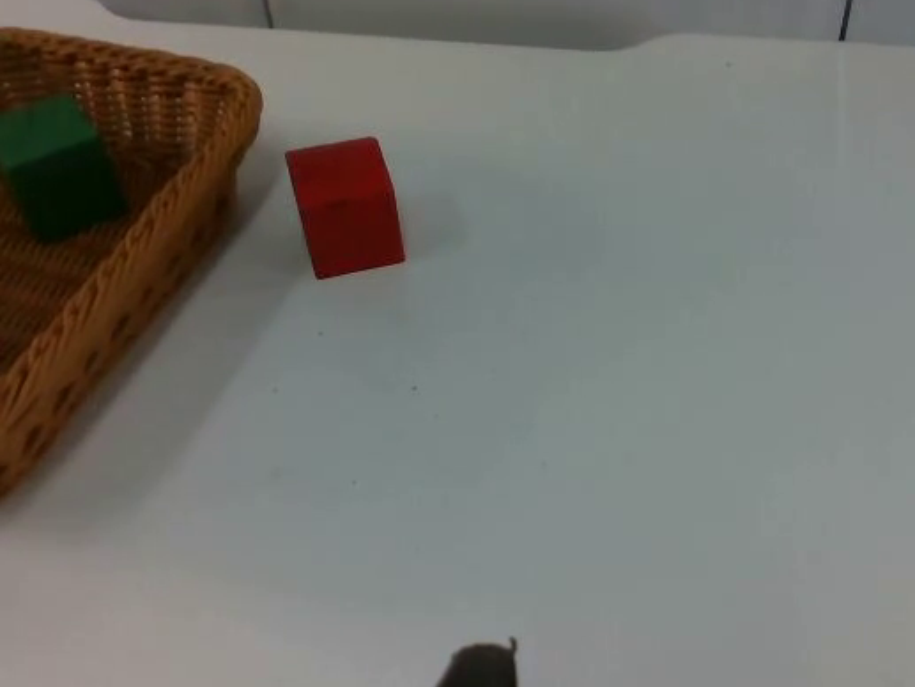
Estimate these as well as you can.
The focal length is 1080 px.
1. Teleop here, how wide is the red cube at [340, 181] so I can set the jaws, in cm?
Probably around 4.7 centimetres.
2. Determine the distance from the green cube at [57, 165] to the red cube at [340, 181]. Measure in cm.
Approximately 14.3 centimetres.
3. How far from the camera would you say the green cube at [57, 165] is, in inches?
The camera is 21.7 inches from the green cube at [57, 165].
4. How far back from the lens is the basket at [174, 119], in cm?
Roughly 60.5 centimetres.
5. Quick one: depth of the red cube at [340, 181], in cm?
I'd estimate 55.1 centimetres.
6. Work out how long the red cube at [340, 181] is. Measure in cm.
Probably 6.6 centimetres.
